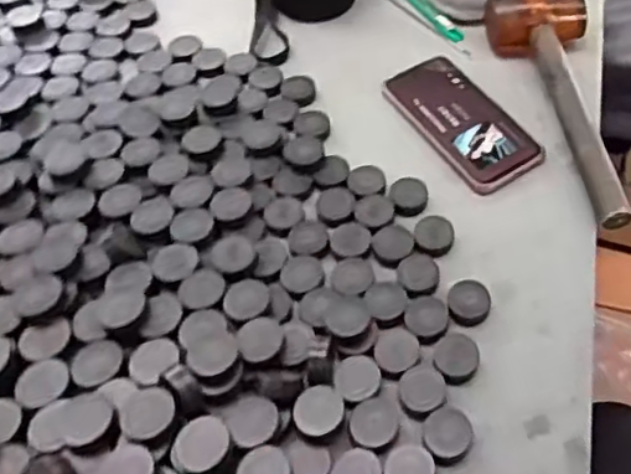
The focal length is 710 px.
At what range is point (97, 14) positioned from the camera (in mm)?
782

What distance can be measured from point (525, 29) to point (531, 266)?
0.869 ft

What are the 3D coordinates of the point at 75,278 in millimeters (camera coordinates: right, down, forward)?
(-171, 26, 578)

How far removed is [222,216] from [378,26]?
280 millimetres

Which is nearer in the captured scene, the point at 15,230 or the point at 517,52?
the point at 15,230

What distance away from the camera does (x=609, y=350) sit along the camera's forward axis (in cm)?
116.4

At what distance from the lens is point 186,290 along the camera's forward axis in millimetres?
564

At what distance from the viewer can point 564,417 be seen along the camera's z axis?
49.5cm

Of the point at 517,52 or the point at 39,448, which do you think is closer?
the point at 39,448

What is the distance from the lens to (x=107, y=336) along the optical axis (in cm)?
55.0

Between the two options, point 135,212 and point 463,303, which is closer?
point 463,303

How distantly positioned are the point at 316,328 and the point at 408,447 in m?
0.11

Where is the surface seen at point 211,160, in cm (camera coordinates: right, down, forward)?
(-8.7, -6.8, 64.3)

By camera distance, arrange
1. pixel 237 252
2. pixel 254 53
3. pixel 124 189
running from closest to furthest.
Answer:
pixel 237 252, pixel 124 189, pixel 254 53

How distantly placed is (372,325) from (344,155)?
17.8 centimetres

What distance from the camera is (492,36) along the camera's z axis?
2.257ft

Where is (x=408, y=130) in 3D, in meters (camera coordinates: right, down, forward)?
(0.085, -0.097, 0.650)

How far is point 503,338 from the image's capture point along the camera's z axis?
0.53 m

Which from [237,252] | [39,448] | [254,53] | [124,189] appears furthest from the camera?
[254,53]

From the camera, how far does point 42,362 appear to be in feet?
1.79

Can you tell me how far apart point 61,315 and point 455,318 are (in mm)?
282

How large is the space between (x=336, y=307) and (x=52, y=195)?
0.25 m

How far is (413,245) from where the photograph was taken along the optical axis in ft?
1.88
